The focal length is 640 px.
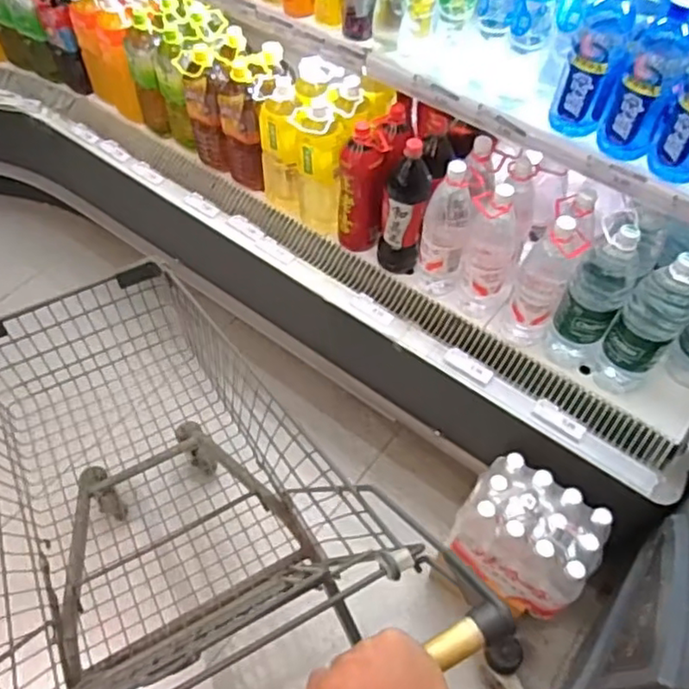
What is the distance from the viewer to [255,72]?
1.401 m

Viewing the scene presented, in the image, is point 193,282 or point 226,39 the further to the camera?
point 193,282

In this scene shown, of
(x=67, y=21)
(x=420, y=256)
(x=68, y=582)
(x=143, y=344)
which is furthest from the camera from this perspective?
(x=67, y=21)

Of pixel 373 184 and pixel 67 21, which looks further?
pixel 67 21

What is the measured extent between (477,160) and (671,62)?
1.223 ft

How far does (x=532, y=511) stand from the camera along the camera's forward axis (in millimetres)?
1195

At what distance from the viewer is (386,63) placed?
1219 mm

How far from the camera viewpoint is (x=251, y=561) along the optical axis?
1103 millimetres

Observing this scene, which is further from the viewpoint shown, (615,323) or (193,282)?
(193,282)

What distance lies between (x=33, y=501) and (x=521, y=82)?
1.125m

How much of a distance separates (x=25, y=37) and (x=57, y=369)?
1.107 m

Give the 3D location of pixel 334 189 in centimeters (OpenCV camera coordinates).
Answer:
(-2.2, -33.6, 137.8)

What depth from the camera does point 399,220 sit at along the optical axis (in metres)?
1.302

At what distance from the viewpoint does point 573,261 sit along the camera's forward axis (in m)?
1.135

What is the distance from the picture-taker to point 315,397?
1.804 meters

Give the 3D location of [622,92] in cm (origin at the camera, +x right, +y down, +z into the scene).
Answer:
(43.4, -39.4, 99.5)

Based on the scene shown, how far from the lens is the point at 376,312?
138.6 cm

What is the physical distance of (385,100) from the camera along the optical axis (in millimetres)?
1409

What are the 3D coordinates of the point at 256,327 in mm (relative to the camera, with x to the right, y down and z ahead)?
(-254, -49, 1846)

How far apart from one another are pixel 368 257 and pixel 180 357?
476mm

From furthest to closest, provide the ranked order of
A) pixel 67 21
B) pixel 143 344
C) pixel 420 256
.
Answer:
pixel 67 21, pixel 420 256, pixel 143 344

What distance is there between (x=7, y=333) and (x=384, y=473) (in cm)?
95.8

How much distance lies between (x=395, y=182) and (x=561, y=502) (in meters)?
0.695
